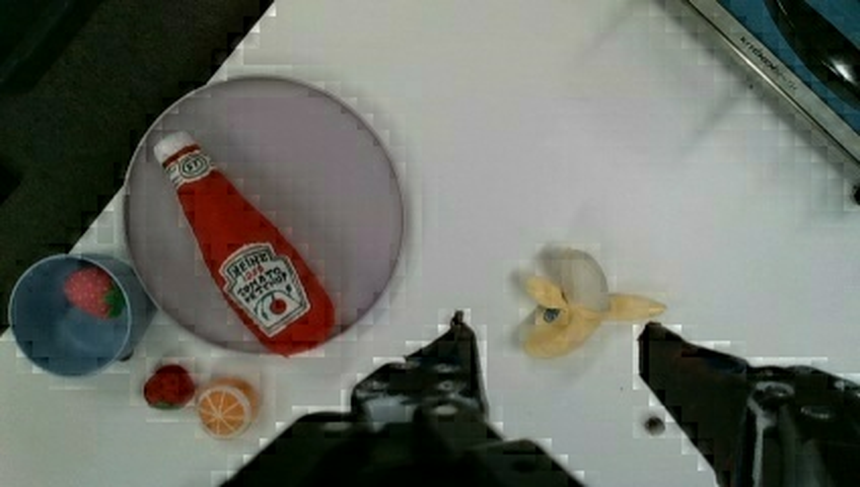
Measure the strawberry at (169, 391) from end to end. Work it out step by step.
True size ~ 3.8 cm
Edge pixels: (155, 369), (179, 405)
Apparent size = sqrt((179 - 155)**2 + (405 - 369)**2) = 43 px
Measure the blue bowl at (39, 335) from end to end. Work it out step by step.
True size ~ 10.5 cm
Edge pixels: (51, 257), (105, 365)
Apparent size = sqrt((105 - 51)**2 + (365 - 257)**2) = 121 px
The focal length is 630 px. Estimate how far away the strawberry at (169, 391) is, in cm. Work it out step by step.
Distance from the camera = focal length * true size / apparent size = 630 * 3.8 / 43 = 55.7 cm
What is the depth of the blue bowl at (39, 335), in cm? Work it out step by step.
Distance from the camera = focal length * true size / apparent size = 630 * 10.5 / 121 = 54.7 cm
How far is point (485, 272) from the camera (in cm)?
57.7
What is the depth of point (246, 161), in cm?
57.1
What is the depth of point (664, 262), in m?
0.58
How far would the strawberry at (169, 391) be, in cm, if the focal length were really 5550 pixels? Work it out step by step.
Distance from the camera = focal length * true size / apparent size = 5550 * 3.8 / 43 = 490.5 cm
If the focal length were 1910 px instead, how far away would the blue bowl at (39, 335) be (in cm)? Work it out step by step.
Distance from the camera = focal length * true size / apparent size = 1910 * 10.5 / 121 = 165.7 cm
